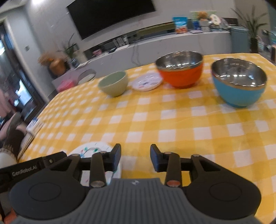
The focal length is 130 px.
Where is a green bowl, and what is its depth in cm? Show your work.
Position in the image: (114, 85)
Endpoints: (101, 90), (128, 78)
Size in pixels = √((128 − 101)² + (90 − 78)²) = 30 px
True size ≈ 8.3 cm
Distance from the camera = focal length × true size ÷ size in pixels = 130 × 8.3 ÷ 30 = 36.0 cm
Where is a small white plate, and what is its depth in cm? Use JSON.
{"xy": [147, 81], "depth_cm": 38.0}
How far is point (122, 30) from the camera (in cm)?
151.9
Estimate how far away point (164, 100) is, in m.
0.291
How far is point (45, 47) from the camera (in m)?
1.820
